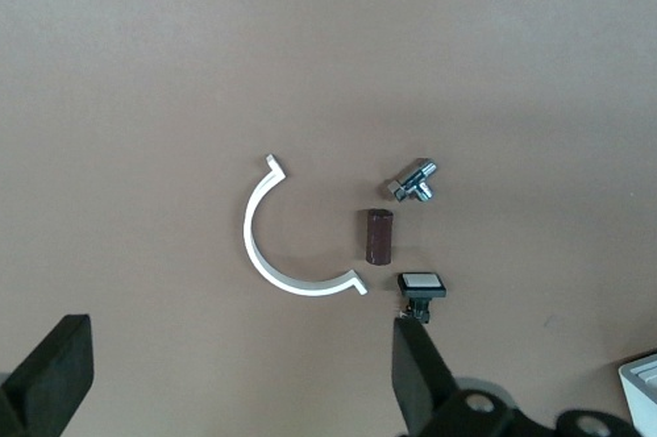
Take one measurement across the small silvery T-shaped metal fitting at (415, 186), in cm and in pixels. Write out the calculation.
True size ≈ 5.6 cm
Edges: (399, 200), (436, 169)
Size in the image = √((436 - 399)² + (200 - 169)²) = 48 px
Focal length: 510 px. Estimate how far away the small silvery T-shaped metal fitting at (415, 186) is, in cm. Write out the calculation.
Distance from the camera = focal length · true size / size in the image = 510 · 5.6 / 48 = 59.5 cm
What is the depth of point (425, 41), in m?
0.571
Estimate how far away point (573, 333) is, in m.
0.646
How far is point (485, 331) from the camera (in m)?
0.643
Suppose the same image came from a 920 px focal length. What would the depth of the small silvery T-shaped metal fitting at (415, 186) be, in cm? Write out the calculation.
Distance from the camera = focal length · true size / size in the image = 920 · 5.6 / 48 = 107.3 cm
